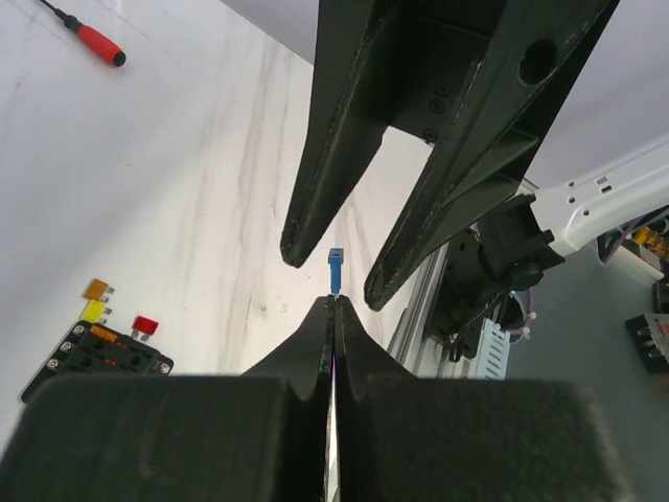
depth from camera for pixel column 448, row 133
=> 10.8 centimetres
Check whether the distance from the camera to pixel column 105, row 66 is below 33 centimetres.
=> no
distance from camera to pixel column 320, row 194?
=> 12.8 centimetres
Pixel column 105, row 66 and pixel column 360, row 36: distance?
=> 48.4 centimetres
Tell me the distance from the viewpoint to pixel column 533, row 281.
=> 44.7 centimetres
